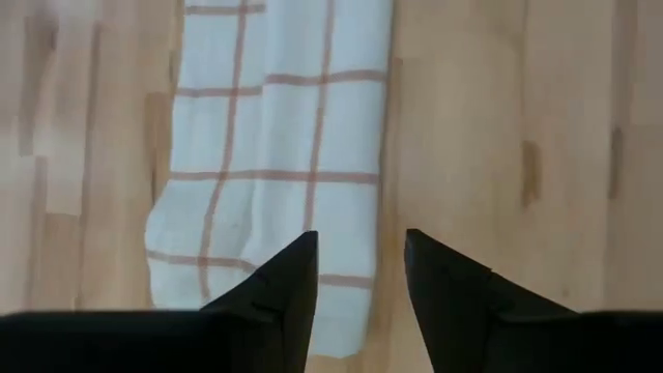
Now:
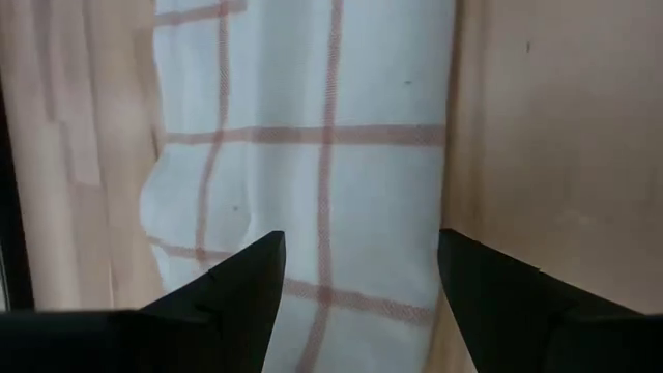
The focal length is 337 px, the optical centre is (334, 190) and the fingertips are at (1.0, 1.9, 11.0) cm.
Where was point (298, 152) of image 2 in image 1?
[292, 186]
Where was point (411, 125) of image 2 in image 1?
[363, 173]
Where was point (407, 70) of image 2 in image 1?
[363, 139]
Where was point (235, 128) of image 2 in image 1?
[237, 171]
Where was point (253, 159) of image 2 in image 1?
[261, 190]
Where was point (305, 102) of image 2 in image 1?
[298, 155]
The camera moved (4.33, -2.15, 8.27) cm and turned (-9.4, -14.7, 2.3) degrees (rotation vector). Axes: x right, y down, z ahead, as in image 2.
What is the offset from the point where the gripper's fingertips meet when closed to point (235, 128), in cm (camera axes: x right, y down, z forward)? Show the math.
Match in image 1: (237, 171)
Lens distortion: small
With the camera's turn undone = (237, 171) rotated by (9.4, 14.7, -2.3) degrees = (323, 118)
Parallax in x = 323 - 235 = 88 px
Pixels from centre = 323 - 334 = -11 px
Depth = (focal length * move right - pixels from centre * move ahead) / parallax = (337 * 4.33 - (-11) * 8.27) / 88 = (1459.21 - (-90.97)) / 88 = 1550.18 / 88 = 17.6 cm
Right of the camera = (x - centre x) * depth / focal length = (235 - 334) * 17.6 / 337 = -5.2 cm
Down from the camera = (y - centre y) * depth / focal length = (128 - 190) * 17.6 / 337 = -3.2 cm
From the fingertips = (right, down, depth) - fingertips = (-5.2, -3.2, 17.6) - (1.0, 1.9, 11.0) = (-6.2, -5.1, 6.6) cm
Between the fingers? no
